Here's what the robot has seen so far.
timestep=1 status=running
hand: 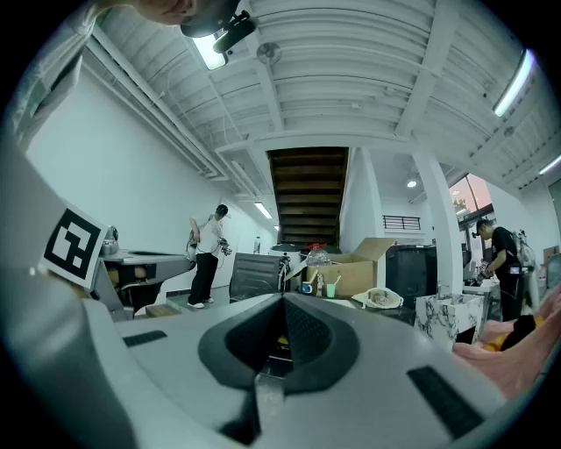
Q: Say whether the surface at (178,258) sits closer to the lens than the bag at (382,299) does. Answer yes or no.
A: yes
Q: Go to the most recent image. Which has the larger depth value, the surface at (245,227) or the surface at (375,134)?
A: the surface at (245,227)
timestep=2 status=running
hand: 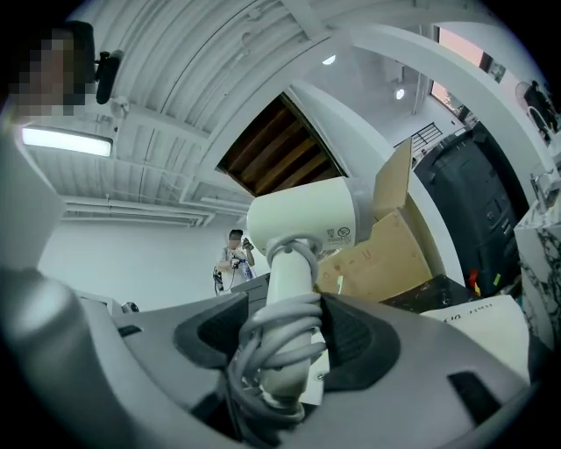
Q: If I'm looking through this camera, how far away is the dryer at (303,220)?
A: 0.4 ft
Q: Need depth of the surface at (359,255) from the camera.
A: 1.4 ft
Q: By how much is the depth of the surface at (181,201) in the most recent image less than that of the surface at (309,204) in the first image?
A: 2.9 ft
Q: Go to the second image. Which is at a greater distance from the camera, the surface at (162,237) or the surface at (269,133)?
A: the surface at (162,237)
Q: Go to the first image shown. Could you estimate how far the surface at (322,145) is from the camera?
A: 5.3 ft
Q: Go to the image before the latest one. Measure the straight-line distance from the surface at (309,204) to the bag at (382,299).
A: 7.1 ft
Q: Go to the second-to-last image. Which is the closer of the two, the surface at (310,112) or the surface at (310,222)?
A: the surface at (310,112)
